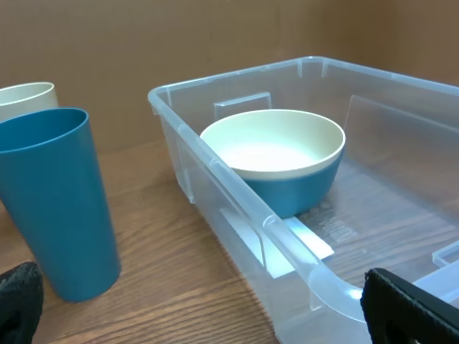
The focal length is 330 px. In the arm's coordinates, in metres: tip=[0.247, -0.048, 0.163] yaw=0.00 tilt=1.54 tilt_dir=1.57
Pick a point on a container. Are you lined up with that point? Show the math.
Container: at (420, 214)
Going straight down, the gripper lands: below the image
Gap right in the image: about 0.224 m
Gap up in the image: about 0.226 m
Image right, in the arm's axes = (cos(yaw), sin(yaw)) = (cos(0.00), sin(0.00)) = (1.000, 0.000)
Image up, in the arm's axes = (-sin(yaw), cos(yaw)) = (0.000, 1.000)
Move = gap right * image right + gap up * image up = 0.224 * (1.000, 0.000) + 0.226 * (0.000, 1.000) = (0.224, 0.226) m
New position = tip + move = (0.247, -0.048) + (0.224, 0.226) = (0.471, 0.178) m
Distance to move = sqrt(0.224^2 + 0.226^2) = 0.318 m
Lined up (within 0.02 m)? 0.318 >= 0.02, so no
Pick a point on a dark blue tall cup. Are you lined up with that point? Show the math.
Dark blue tall cup: at (34, 152)
Going straight down, the gripper lands: below the image
Gap right in the image: about -0.122 m
Gap up in the image: about 0.137 m
Image right, in the arm's axes = (cos(yaw), sin(yaw)) = (cos(0.00), sin(0.00)) = (1.000, 0.000)
Image up, in the arm's axes = (-sin(yaw), cos(yaw)) = (0.000, 1.000)
Move = gap right * image right + gap up * image up = -0.122 * (1.000, 0.000) + 0.137 * (0.000, 1.000) = (-0.122, 0.137) m
New position = tip + move = (0.247, -0.048) + (-0.122, 0.137) = (0.125, 0.089) m
Distance to move = sqrt((-0.122)^2 + 0.137^2) = 0.183 m
Lined up (within 0.02 m)? 0.183 >= 0.02, so no
